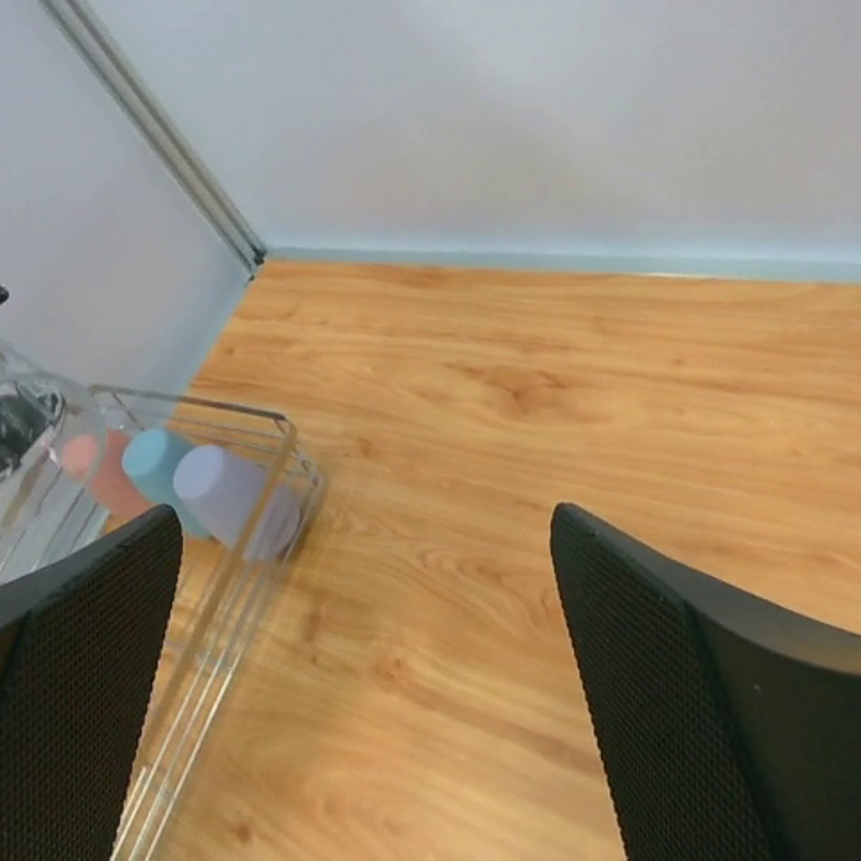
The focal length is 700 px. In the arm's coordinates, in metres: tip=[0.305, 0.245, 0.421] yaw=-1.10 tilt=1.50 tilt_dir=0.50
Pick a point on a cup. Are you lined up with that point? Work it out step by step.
Cup: pixel (217, 483)
Where the gripper would land if lowered vertically: (628, 796)
Gap right in the image ≈ -0.263 m
Gap up in the image ≈ 0.231 m
Image right, in the arm's axes = (cos(yaw), sin(yaw)) = (cos(-1.10), sin(-1.10)) = (0.454, -0.891)
Image up, in the arm's axes = (-sin(yaw), cos(yaw)) = (0.891, 0.454)
Move = gap right × image right + gap up × image up = -0.263 × (0.454, -0.891) + 0.231 × (0.891, 0.454) = (0.086, 0.339) m
Goal = tip + move = (0.305, 0.245) + (0.086, 0.339) = (0.391, 0.584) m
Distance to move = √(0.086² + 0.339²) = 0.350 m
Lined up (within 0.02 m)? 0.350 ≥ 0.02, so no
